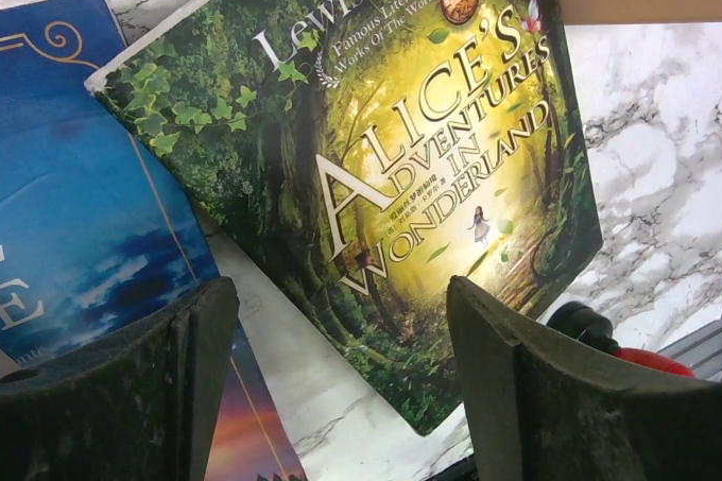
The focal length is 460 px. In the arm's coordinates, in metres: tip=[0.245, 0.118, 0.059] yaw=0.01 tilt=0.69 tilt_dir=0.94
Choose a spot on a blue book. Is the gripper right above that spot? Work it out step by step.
Blue book: at (54, 241)
Where the gripper would land: (324, 272)
Error right in the picture ≈ -0.077 m
Error up in the picture ≈ 0.024 m
Picture right, in the arm's axes = (cos(yaw), sin(yaw)) = (cos(0.01), sin(0.01)) = (1.000, 0.010)
Picture up, in the arm's axes = (-sin(yaw), cos(yaw)) = (-0.010, 1.000)
Move = error right * picture right + error up * picture up = -0.077 * (1.000, 0.010) + 0.024 * (-0.010, 1.000) = (-0.077, 0.023) m
New position = tip + move = (0.245, 0.118) + (-0.077, 0.023) = (0.168, 0.141) m
Distance to move = sqrt((-0.077)^2 + 0.023^2) = 0.080 m
Lined up (within 0.02 m)? 0.080 >= 0.02, so no
